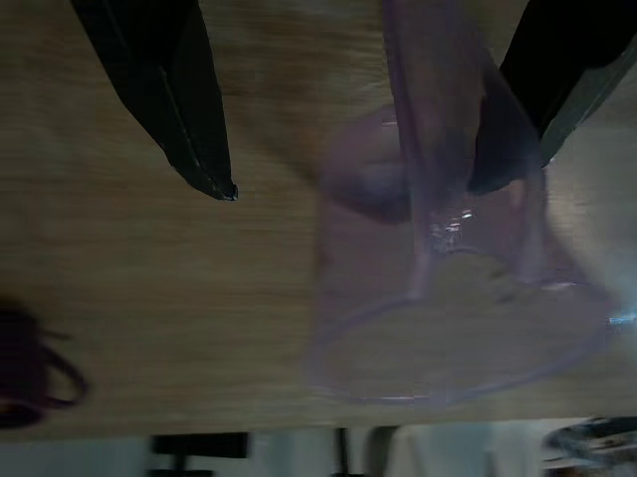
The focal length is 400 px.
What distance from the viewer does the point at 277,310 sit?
0.318 meters

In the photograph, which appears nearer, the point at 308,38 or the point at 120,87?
the point at 120,87

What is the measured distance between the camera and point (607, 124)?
0.195m

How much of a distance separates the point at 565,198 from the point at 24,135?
282 mm

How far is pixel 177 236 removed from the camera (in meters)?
0.237

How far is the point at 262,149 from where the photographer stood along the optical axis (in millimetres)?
191

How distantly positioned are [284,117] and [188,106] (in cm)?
11.0

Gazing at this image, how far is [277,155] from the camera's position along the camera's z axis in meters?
0.195

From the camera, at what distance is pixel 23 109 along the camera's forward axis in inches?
6.51

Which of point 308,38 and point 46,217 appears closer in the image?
point 308,38

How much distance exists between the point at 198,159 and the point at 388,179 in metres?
0.141

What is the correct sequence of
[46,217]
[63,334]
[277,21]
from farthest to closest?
[63,334]
[46,217]
[277,21]

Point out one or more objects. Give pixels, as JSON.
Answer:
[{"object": "jug", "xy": [448, 288]}]

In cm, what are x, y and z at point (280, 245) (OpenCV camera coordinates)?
(-2.6, 0.2, 25.2)

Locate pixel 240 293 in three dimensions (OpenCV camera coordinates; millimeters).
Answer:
(-60, 38, 294)

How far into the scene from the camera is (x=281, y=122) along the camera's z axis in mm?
180

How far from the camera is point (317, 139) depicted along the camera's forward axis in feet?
0.621

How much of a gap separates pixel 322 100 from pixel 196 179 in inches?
3.75
